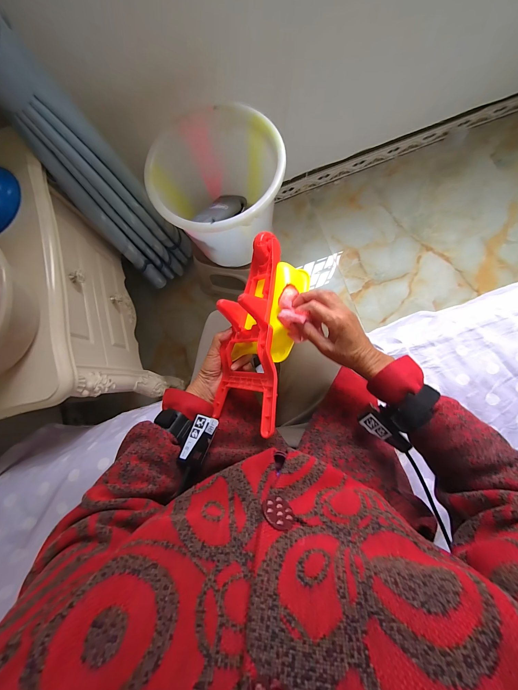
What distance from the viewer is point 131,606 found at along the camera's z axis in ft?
0.523

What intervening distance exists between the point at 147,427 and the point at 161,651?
0.245m

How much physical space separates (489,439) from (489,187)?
1.279 m

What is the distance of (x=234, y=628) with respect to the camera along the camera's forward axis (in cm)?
14.6

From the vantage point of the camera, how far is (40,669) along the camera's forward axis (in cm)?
12.8

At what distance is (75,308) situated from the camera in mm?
573

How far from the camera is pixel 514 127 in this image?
1072 millimetres

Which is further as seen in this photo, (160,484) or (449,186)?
(449,186)

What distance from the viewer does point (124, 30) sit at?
56.1cm

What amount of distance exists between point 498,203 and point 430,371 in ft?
3.470

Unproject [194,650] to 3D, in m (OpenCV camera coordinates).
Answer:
(-0.035, 0.168, 0.137)

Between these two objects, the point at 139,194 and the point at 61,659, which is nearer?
the point at 61,659

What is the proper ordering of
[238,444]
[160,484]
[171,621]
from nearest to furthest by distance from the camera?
[171,621], [160,484], [238,444]

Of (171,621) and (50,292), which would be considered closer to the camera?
(171,621)

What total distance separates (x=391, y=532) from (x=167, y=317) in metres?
1.040

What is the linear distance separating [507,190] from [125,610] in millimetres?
1619

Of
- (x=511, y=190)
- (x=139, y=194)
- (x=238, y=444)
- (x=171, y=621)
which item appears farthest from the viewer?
(x=511, y=190)

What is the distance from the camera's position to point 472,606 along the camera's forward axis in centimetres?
13.8

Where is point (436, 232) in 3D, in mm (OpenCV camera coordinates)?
(716, -452, 1029)

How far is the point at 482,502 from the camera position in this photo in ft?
0.816

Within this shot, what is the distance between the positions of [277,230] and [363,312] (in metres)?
0.496

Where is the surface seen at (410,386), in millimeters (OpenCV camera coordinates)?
(177, 49, 297)

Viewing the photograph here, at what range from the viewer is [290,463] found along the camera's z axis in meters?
0.254
